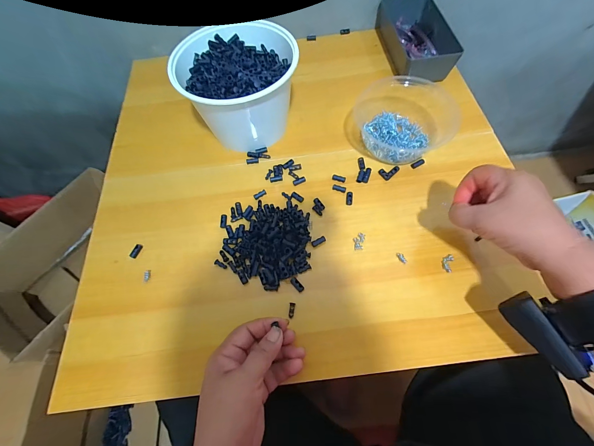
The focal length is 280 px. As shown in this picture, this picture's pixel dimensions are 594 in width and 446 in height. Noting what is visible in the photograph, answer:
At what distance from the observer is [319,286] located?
0.343 metres

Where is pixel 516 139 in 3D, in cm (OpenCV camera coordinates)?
(72.0, -27.5, 93.1)

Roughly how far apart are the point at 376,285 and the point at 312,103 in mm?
312

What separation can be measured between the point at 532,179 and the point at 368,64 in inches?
14.86

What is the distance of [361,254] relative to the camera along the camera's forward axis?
356mm

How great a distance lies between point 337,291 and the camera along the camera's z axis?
0.341 m

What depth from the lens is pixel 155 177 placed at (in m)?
0.415

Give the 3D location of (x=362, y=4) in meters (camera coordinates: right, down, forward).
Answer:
(0.123, -0.409, 0.531)

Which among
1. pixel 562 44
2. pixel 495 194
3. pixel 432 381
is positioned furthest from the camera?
pixel 562 44

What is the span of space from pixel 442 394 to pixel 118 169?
21.29 inches

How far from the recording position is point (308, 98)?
47.9cm

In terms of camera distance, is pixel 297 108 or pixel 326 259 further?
pixel 297 108

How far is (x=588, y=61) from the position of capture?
67.6cm

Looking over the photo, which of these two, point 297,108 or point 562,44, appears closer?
point 297,108

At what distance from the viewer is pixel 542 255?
0.231m

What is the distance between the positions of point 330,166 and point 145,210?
26.9 centimetres

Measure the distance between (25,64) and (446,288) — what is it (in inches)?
32.26

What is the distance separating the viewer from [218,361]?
0.851 feet

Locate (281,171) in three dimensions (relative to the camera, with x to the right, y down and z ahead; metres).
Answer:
(-0.022, -0.075, 0.415)

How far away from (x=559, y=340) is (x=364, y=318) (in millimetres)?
169

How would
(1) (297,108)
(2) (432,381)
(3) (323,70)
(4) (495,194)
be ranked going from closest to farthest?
(4) (495,194) → (2) (432,381) → (1) (297,108) → (3) (323,70)

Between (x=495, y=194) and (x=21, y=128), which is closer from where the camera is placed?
(x=495, y=194)

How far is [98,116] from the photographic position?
623mm
